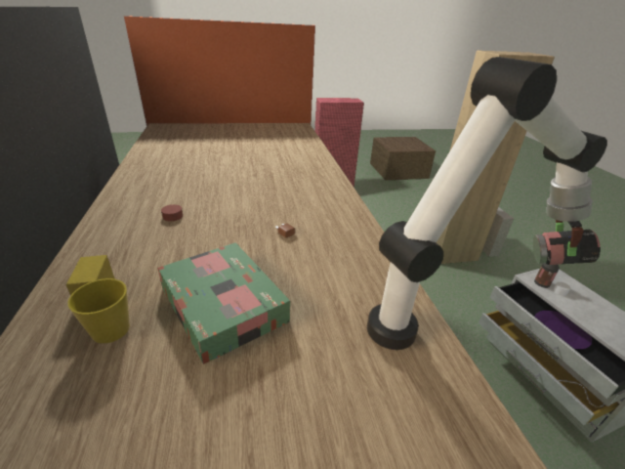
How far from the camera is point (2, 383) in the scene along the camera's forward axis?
21.97 inches

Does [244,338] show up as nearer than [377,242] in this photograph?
Yes

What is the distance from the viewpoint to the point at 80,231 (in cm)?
93.5

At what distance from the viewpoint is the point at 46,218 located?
3.786ft

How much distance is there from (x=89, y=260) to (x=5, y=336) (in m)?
0.185

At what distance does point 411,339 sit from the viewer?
2.108 ft

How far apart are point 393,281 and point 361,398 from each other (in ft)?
0.641

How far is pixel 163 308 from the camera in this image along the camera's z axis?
712 millimetres

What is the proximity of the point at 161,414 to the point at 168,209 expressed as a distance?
615 millimetres

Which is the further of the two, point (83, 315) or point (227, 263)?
point (227, 263)

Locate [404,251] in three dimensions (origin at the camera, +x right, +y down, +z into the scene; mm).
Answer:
(145, 27, 548)

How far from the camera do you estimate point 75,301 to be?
61.3 cm

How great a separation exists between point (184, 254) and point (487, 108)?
71.6 cm

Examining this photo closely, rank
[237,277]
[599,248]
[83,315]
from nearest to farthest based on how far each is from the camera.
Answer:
[83,315], [237,277], [599,248]

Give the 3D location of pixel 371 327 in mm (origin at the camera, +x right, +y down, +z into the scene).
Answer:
(111, 175, 657)

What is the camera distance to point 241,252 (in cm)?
78.8

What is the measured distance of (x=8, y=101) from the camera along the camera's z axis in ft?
3.284

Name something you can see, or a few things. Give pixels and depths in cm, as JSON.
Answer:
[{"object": "cup", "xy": [98, 299], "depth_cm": 65.3}, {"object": "cylinder", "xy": [172, 212], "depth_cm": 99.0}, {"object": "box", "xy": [223, 300], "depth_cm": 65.7}, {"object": "jar", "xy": [559, 244], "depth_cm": 80.4}]
